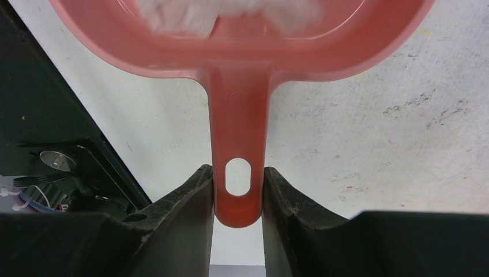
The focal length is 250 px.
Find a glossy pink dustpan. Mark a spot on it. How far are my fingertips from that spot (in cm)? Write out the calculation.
Where the fingertips would meet: pixel (237, 168), depth ~ 14.9 cm
Glossy pink dustpan: pixel (240, 63), depth ~ 10.2 cm
Forward = object depth - fingertip depth = 10.2 - 14.9 = -4.7 cm
Right of the fingertips ~ 0.2 cm
Down from the fingertips ~ -4.9 cm
Distance = sqrt(forward**2 + right**2 + down**2) = sqrt((-4.7)**2 + 0.2**2 + (-4.9)**2) = 6.8 cm
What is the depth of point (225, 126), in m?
0.111
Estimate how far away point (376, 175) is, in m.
0.232
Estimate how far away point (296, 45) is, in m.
0.119
